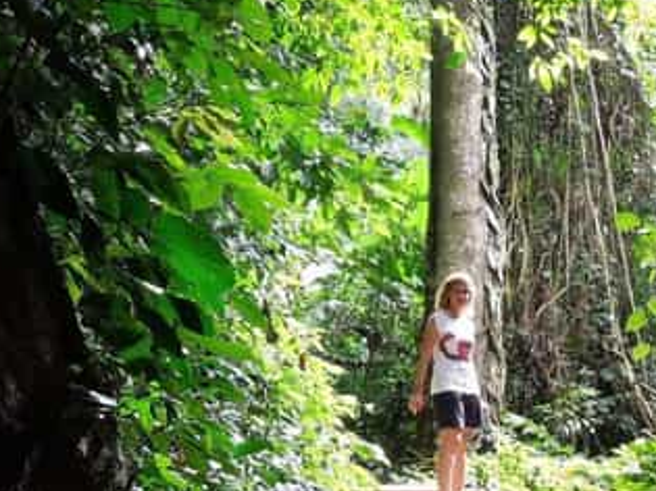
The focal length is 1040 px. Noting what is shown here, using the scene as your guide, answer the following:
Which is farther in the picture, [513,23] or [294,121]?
[513,23]

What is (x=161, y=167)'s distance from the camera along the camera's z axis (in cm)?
189

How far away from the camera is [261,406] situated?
4249 millimetres

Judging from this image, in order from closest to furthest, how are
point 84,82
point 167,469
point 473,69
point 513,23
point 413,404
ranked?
point 84,82 < point 167,469 < point 413,404 < point 473,69 < point 513,23

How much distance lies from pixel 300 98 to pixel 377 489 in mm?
4721

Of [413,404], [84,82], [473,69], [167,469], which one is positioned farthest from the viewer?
[473,69]

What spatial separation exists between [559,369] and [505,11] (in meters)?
4.40

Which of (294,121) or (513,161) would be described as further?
(513,161)

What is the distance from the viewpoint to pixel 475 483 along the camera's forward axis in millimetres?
8589

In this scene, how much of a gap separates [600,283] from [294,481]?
9499 mm

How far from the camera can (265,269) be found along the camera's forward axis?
4776 mm

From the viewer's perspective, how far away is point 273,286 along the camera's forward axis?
6124 mm

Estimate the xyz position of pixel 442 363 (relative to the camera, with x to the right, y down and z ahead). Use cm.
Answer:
(79, 81, 713)

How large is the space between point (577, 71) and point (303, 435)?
28.3 feet

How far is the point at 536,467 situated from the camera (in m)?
8.76

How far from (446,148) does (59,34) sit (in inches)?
297

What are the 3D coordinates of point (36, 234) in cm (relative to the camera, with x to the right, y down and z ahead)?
(-49, -2, 183)

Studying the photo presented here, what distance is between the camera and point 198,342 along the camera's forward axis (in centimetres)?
207

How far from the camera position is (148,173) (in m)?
1.87

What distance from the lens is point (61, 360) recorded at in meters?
1.84

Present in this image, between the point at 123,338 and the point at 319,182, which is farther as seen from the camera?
the point at 319,182

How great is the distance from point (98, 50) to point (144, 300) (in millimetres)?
586

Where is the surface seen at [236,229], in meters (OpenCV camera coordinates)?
(-0.36, -0.06, 4.16)
